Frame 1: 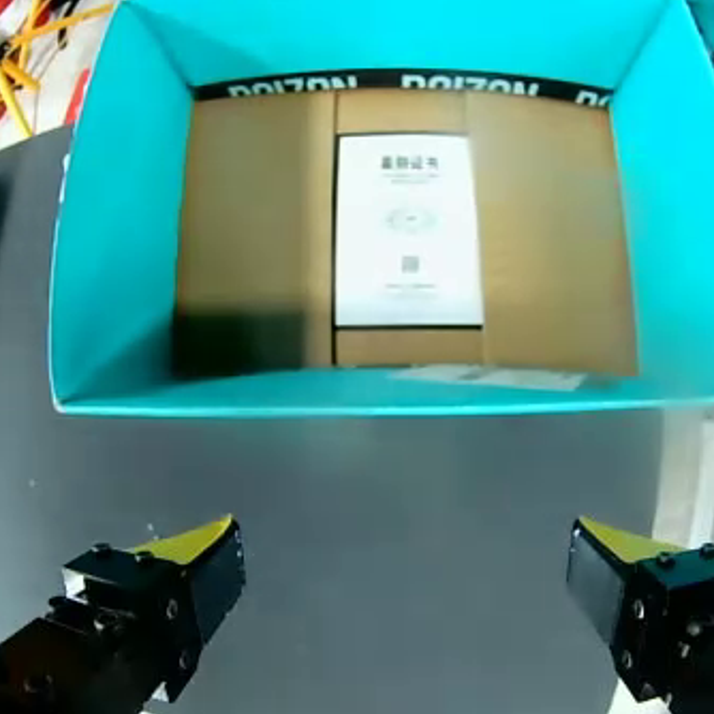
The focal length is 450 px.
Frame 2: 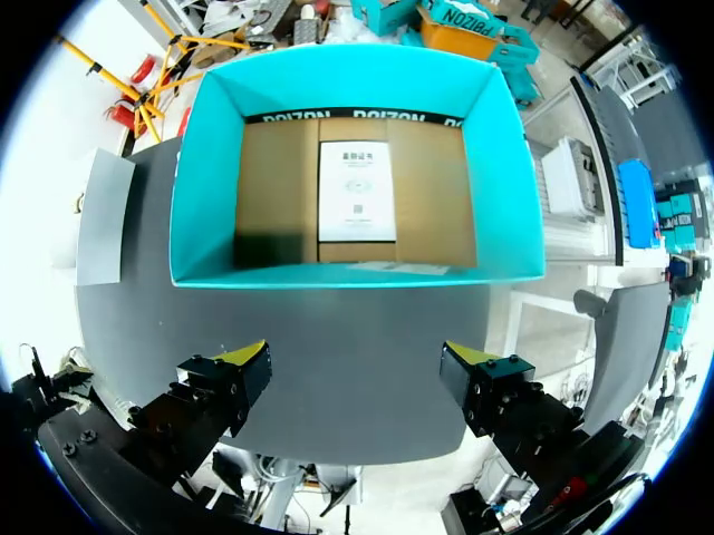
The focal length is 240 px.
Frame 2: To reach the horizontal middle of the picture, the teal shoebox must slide right.
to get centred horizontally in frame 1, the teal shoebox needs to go right.
